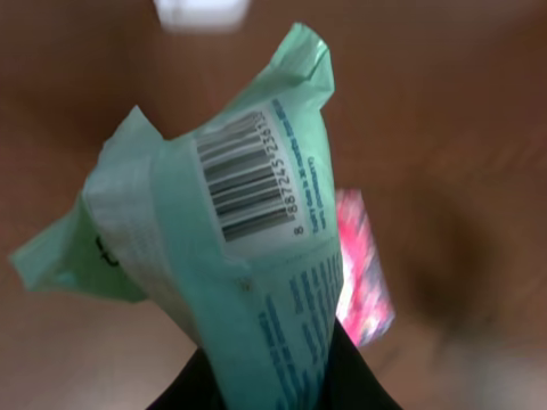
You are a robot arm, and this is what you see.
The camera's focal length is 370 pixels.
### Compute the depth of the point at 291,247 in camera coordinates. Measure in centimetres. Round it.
About 6cm.

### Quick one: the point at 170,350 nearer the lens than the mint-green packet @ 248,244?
no

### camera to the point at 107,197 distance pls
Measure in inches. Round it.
Somewhere near 3in.

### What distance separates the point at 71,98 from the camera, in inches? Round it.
I'd estimate 12in.

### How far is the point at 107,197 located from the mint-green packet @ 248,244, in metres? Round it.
approx 0.03m

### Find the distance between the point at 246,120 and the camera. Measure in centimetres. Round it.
Estimated at 7cm.

